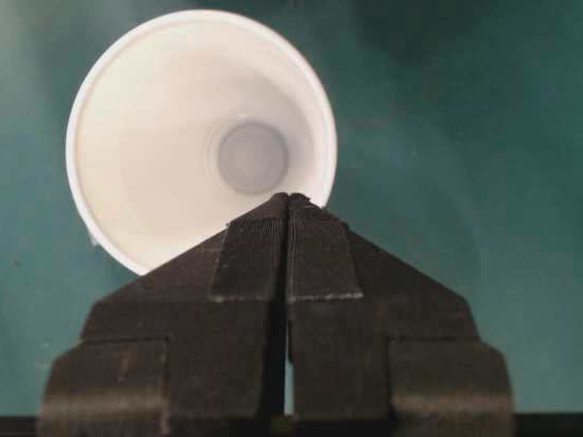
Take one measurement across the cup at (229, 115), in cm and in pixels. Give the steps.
Real size ≈ 7.1 cm
Edges: (68, 176), (319, 82)
Size in pixels = sqrt((319 - 68)^2 + (176 - 82)^2) = 268 px
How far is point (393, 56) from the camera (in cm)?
23.9
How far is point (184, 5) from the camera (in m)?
0.240
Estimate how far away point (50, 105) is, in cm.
24.4
